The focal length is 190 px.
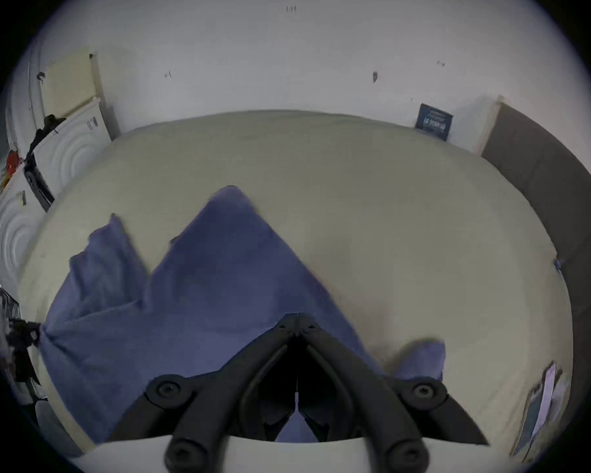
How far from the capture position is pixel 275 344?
0.248 feet

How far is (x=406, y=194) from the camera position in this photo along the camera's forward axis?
0.279 m

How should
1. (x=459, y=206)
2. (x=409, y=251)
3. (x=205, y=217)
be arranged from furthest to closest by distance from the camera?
1. (x=459, y=206)
2. (x=205, y=217)
3. (x=409, y=251)

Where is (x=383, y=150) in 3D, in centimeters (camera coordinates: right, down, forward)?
(21.8, -21.4, 39.4)

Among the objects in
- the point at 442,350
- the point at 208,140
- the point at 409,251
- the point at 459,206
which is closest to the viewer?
the point at 442,350

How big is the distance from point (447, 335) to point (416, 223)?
163 millimetres

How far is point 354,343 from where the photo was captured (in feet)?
0.477

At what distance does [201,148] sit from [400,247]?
48.1 centimetres

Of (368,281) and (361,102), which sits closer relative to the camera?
(368,281)

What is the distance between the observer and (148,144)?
0.500 m

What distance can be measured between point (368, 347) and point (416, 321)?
61 mm

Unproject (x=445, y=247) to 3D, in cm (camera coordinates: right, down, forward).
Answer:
(21.2, 1.7, 20.8)

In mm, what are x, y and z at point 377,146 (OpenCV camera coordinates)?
(208, -229, 407)

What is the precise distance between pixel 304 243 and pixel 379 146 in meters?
0.370

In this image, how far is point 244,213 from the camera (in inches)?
9.15

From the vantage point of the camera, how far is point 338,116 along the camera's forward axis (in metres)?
0.599

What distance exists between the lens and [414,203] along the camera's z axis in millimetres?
265

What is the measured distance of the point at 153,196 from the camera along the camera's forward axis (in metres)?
0.282

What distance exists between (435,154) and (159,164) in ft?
2.540

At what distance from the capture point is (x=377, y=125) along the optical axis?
1.789ft

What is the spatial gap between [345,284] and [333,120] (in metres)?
0.586

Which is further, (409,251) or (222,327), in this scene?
(409,251)
